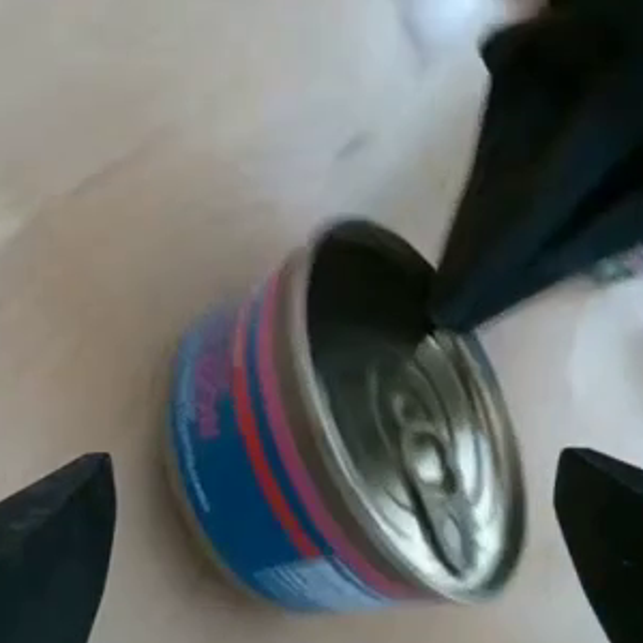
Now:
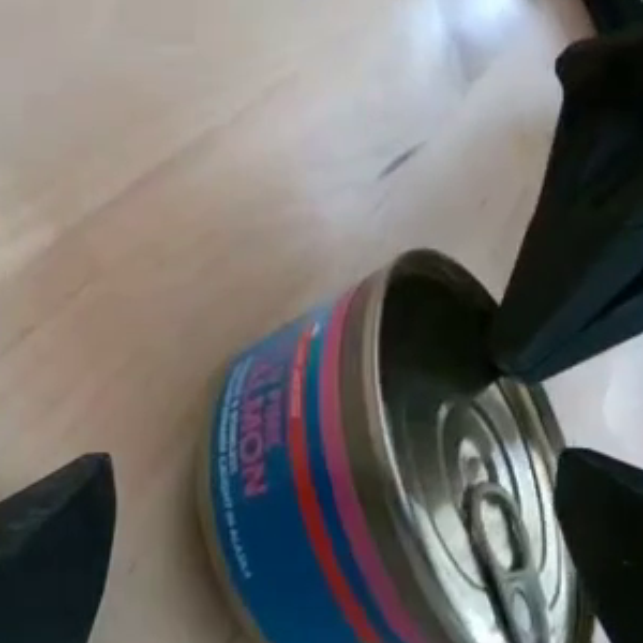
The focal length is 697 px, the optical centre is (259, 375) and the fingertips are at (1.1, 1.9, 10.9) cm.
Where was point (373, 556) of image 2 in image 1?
[311, 492]
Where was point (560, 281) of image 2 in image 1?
[480, 242]
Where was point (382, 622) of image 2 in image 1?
[322, 540]
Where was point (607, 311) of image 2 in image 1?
[529, 267]
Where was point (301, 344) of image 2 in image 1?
[248, 307]
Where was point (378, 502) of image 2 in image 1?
[311, 447]
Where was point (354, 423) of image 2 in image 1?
[287, 379]
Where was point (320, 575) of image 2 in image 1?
[270, 504]
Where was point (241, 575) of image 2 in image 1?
[201, 509]
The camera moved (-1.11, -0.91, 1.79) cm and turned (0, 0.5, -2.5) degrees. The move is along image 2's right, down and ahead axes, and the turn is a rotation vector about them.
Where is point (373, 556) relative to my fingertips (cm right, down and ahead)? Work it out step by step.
Match in image 1: (311, 492)
Lens distortion: small
With the camera's turn undone = (311, 492) rotated by (0, -0.5, 2.5) degrees = (300, 494)
Shift in x = 300 - 373 = -73 px
Pixels from centre = 300 - 259 = 41 px
Depth = (focal length · move right - pixels from centre · move ahead) / shift = (697 · (-1.11) - 41 · 1.79) / (-73) = (-773.67 - 73.39) / (-73) = -847.06 / (-73) = 11.6 cm
Right of the camera = (x - centre x) · depth / focal length = (373 - 259) · 11.6 / 697 = 1.9 cm
Down from the camera = (y - centre y) · depth / focal length = (556 - 375) · 11.6 / 697 = 3.0 cm
From the fingertips = (right, down, depth) - fingertips = (1.9, 3.0, 11.6) - (1.1, 1.9, 10.9) = (0.8, 1.1, 0.7) cm
Between the fingers? maybe
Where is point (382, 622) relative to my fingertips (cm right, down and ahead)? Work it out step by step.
Match in image 1: (322, 540)
Lens distortion: small
With the camera's turn undone = (322, 540) rotated by (0, -0.5, 2.5) degrees = (309, 542)
Shift in y = 542 - 622 = -80 px
Pixels from centre = 542 - 375 = 167 px
Depth = (focal length · move down - pixels from centre · move ahead) / shift = (697 · (-0.91) - 167 · 1.79) / (-80) = (-634.27 - 298.93) / (-80) = -933.2 / (-80) = 11.7 cm
Right of the camera = (x - centre x) · depth / focal length = (382 - 259) · 11.7 / 697 = 2.1 cm
Down from the camera = (y - centre y) · depth / focal length = (622 - 375) · 11.7 / 697 = 4.1 cm
From the fingertips = (right, down, depth) - fingertips = (2.1, 4.1, 11.7) - (1.1, 1.9, 10.9) = (1.0, 2.2, 0.8) cm
Between the fingers? no
